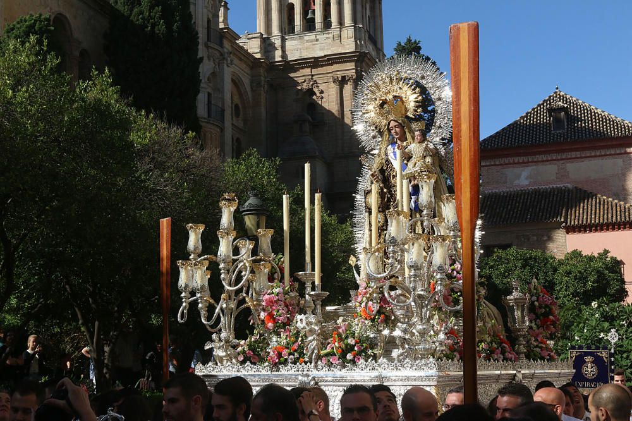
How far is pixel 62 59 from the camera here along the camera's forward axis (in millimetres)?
34812

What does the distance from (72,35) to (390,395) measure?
107 ft

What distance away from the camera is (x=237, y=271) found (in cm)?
1074

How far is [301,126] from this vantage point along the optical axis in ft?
180

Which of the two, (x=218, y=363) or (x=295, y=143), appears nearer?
(x=218, y=363)

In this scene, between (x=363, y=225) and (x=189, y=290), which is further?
(x=363, y=225)

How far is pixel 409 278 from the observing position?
9.16 meters

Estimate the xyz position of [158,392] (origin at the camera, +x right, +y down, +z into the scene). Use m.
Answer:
(-3.69, 4.26, 21.28)

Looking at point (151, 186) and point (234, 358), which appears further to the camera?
point (151, 186)

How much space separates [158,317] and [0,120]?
841 centimetres

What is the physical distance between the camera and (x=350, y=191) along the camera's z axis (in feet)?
177

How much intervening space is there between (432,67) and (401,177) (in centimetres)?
238

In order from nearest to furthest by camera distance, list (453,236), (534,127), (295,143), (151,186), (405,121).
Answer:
(453,236), (405,121), (151,186), (534,127), (295,143)

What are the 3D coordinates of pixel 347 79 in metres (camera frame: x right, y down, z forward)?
(1.91, -7.98, 55.69)

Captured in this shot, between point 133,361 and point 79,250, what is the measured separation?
13.2 metres

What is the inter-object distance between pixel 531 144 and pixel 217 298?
24612 mm

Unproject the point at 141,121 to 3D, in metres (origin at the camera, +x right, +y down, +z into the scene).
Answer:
(-5.18, -2.63, 27.00)

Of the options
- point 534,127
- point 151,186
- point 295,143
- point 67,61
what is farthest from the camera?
point 295,143

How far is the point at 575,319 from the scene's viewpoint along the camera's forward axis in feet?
77.6

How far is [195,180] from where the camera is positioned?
27.4m

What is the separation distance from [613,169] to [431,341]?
37.2m

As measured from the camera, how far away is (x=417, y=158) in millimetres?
11227

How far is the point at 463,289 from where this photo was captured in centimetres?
637
